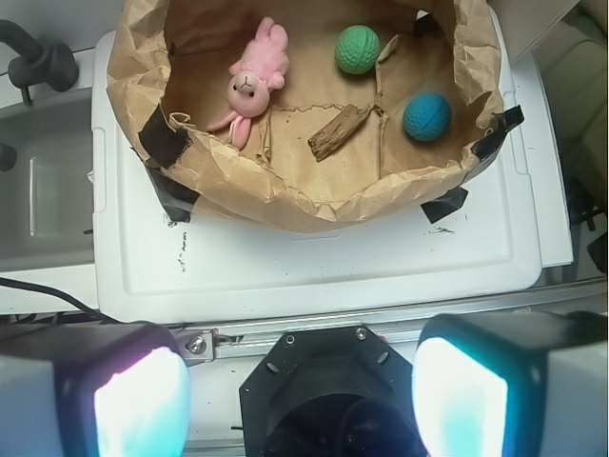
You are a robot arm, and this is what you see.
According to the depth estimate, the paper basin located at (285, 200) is 15.8 cm from the camera.
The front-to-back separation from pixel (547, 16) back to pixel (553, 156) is 6.0 cm.
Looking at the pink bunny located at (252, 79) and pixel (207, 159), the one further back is the pink bunny located at (252, 79).
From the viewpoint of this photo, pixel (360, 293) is 27.6 cm away.
